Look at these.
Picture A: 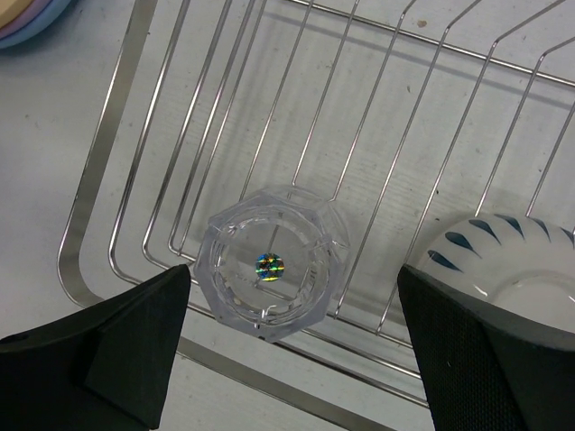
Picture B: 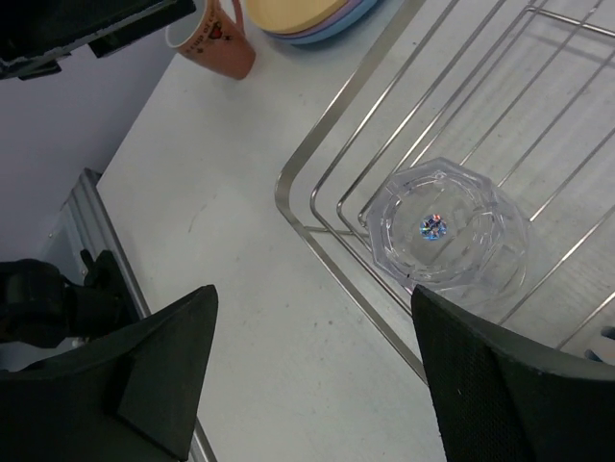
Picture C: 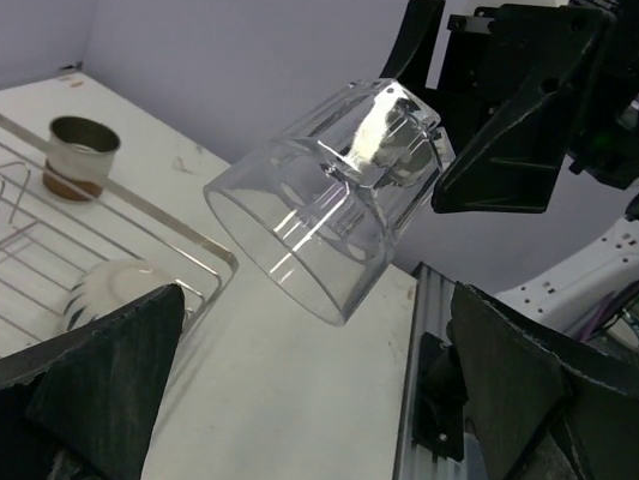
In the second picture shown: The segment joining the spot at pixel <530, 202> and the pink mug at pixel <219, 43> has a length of 35.1 centimetres.
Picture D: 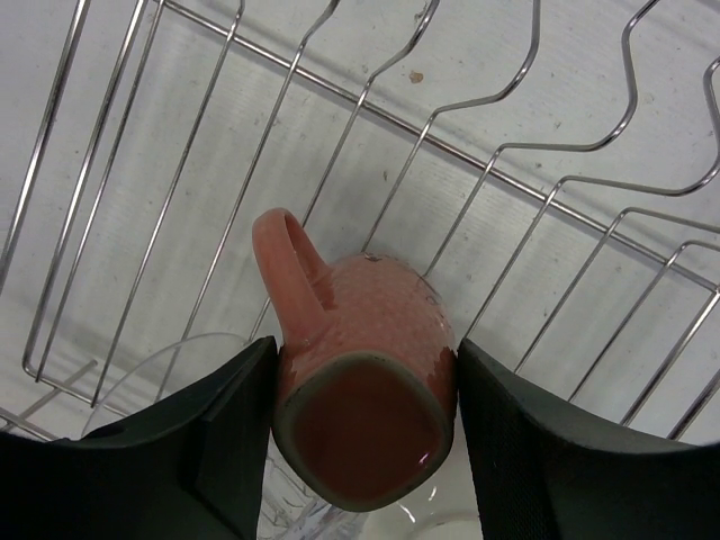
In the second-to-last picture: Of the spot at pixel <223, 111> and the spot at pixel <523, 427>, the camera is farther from the spot at pixel <223, 111>.
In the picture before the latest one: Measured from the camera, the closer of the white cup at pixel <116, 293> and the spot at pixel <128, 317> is the spot at pixel <128, 317>.
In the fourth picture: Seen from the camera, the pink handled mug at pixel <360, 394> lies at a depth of 11.4 centimetres.
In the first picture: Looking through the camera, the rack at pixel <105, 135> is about 17.3 centimetres away.
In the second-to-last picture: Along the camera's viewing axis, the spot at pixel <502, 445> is 10.1 centimetres out.
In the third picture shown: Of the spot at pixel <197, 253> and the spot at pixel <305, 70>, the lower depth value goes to the spot at pixel <197, 253>.
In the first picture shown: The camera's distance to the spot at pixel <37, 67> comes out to 29.8 centimetres.
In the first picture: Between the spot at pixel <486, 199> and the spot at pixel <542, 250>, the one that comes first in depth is the spot at pixel <542, 250>.
